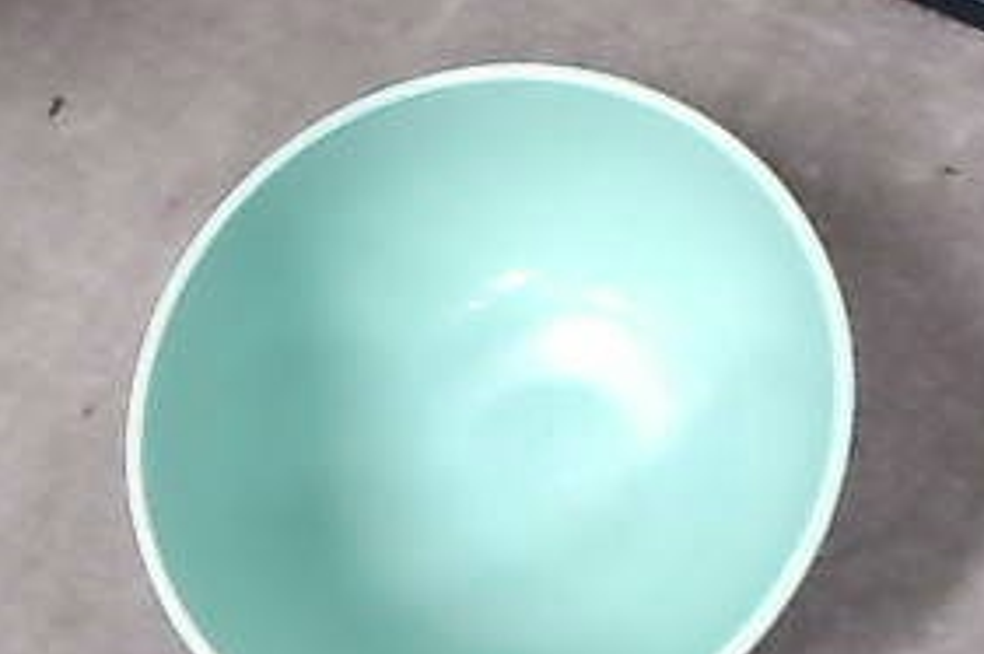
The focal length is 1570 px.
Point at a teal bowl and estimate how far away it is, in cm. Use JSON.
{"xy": [495, 421], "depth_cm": 30.2}
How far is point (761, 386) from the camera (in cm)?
26.9
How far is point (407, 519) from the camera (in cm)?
29.9
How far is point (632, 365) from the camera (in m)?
0.294
